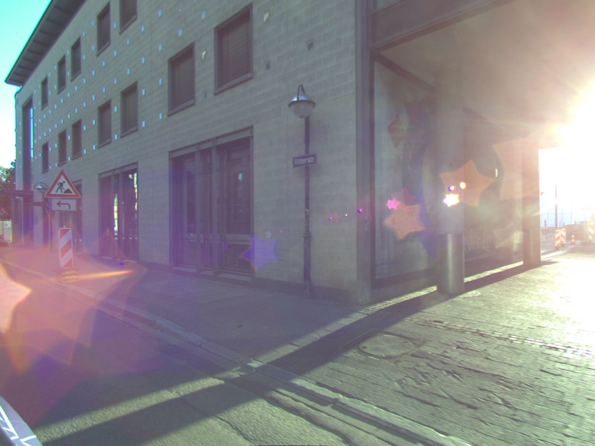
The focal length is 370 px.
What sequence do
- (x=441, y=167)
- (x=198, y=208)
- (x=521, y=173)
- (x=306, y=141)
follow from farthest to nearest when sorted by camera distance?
(x=521, y=173) > (x=198, y=208) > (x=441, y=167) > (x=306, y=141)

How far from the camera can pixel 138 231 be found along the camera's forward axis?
12059 millimetres

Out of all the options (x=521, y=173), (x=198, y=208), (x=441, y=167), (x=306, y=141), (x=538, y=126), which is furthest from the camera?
(x=521, y=173)

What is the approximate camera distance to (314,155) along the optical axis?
6.61 meters

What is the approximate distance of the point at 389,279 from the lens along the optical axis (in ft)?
21.7

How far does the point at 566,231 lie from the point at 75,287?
23.9 metres

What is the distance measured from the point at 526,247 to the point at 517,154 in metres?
3.31

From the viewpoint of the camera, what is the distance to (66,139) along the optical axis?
19.1 m

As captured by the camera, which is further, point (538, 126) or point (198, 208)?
point (538, 126)

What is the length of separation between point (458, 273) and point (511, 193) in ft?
22.5

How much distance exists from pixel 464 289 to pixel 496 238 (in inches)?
193

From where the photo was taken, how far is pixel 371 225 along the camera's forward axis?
616 centimetres

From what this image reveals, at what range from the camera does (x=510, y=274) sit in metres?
10.0

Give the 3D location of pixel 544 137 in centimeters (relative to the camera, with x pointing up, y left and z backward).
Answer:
(286, -852, -1294)

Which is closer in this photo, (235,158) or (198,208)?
(198,208)

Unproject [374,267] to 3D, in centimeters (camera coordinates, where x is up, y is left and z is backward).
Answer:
(-72, -127, -619)

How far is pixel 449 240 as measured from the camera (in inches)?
279

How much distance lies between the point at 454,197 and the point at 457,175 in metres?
0.42

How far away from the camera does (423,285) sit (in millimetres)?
7556

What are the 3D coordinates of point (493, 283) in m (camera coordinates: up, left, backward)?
(-1.32, -4.43, -8.47)

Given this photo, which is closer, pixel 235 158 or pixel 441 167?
pixel 441 167

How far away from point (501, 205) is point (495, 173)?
1184mm

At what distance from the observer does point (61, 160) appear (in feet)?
62.4
